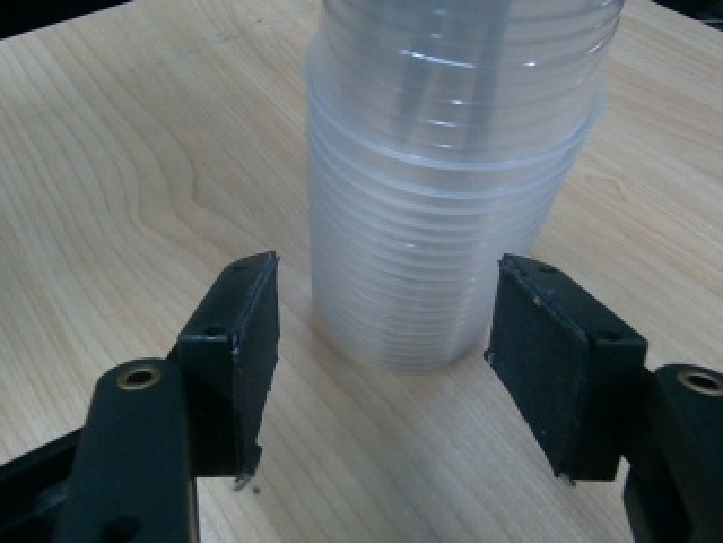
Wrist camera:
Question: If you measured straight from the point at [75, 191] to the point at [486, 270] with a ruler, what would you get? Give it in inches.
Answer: 7.6

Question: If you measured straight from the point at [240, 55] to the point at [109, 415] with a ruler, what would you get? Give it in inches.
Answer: 11.1

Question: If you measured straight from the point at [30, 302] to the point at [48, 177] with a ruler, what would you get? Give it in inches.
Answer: 2.9

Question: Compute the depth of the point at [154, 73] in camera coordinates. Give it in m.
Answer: 0.282

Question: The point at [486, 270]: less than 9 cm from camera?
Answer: No

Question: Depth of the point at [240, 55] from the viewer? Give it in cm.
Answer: 29.7

